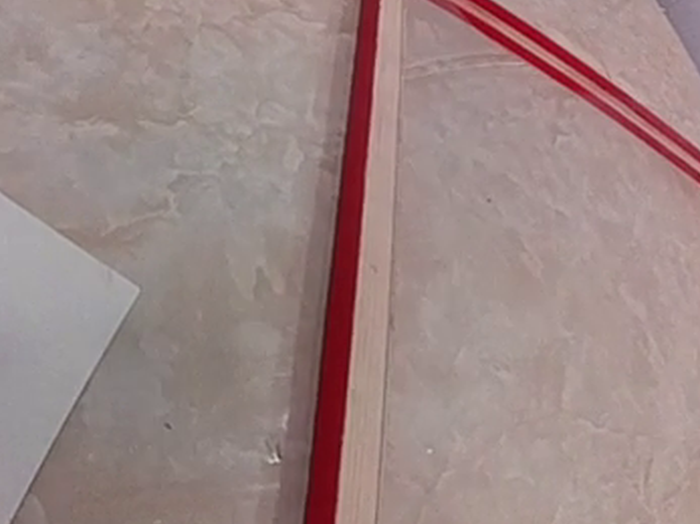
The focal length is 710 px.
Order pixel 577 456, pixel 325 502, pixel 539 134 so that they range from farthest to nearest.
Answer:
1. pixel 539 134
2. pixel 577 456
3. pixel 325 502

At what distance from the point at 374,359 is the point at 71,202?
11.1cm

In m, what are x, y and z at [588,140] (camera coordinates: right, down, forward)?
(0.147, -0.076, 0.422)

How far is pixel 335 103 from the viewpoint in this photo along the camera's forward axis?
1.011ft

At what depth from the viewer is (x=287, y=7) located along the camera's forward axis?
32.2cm

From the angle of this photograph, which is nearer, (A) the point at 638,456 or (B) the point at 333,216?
(B) the point at 333,216

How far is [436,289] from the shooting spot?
11.41 inches

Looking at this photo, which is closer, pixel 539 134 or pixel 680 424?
pixel 680 424

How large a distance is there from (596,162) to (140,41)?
0.912 feet

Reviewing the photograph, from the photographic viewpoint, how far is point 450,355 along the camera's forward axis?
27.7 centimetres

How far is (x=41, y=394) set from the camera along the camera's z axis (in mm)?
185

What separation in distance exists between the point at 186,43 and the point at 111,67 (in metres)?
0.038

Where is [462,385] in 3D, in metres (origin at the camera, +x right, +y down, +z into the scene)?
(0.044, 0.048, 0.273)

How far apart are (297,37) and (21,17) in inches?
4.94

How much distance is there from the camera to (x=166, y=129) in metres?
0.252

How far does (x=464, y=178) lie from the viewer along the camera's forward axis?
334mm

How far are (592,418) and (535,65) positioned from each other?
226 mm

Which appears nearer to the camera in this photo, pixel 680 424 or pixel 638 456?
pixel 638 456

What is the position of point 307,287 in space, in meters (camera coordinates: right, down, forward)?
(-0.015, 0.009, 0.254)

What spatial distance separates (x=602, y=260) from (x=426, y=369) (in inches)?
6.04

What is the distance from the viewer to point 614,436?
1.021 ft

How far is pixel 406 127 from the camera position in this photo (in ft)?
1.072

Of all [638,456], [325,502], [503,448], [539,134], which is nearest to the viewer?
[325,502]
